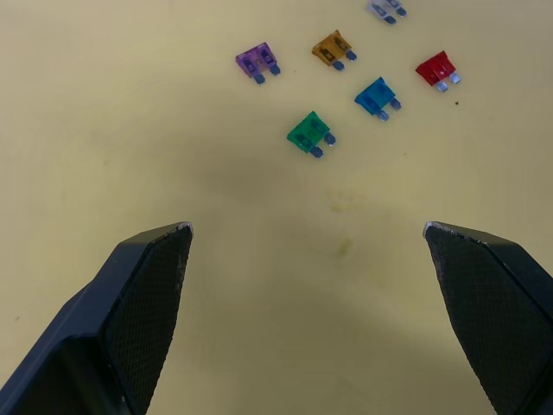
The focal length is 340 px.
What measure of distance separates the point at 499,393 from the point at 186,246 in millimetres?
83

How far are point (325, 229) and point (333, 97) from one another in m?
0.077

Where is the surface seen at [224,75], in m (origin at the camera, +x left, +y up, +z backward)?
(0.029, 0.071, -0.187)

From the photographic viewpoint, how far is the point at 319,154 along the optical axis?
0.558 ft

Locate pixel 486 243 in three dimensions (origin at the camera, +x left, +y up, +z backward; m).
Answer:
(-0.046, -0.008, -0.076)

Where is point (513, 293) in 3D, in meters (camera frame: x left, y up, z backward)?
(-0.046, -0.017, -0.066)

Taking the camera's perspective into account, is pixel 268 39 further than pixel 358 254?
Yes

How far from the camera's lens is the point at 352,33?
0.203 meters

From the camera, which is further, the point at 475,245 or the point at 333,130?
the point at 333,130

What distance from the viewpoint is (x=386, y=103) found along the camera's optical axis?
0.598 ft

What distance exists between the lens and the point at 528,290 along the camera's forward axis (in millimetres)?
63

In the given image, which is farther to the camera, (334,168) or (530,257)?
(334,168)

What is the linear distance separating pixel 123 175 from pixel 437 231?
0.429ft

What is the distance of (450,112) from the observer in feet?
0.617

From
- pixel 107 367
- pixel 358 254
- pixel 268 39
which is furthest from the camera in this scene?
pixel 268 39

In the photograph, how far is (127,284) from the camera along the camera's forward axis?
65 mm

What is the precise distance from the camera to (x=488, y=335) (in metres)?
0.073

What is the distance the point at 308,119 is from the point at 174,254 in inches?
4.25

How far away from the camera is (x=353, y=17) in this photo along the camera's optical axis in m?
0.207

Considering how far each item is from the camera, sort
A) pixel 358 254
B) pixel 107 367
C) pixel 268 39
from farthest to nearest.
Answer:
pixel 268 39
pixel 358 254
pixel 107 367

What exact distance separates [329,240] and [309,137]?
5.3 cm

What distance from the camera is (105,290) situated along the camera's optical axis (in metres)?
0.063

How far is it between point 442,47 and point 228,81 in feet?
0.423
